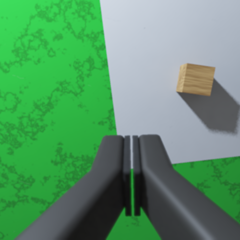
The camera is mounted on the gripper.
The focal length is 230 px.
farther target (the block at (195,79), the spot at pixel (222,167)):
the spot at pixel (222,167)
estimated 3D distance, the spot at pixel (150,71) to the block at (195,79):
0.073m
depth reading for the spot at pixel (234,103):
0.358m
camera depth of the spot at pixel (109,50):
0.350m
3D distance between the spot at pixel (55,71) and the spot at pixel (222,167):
0.318m
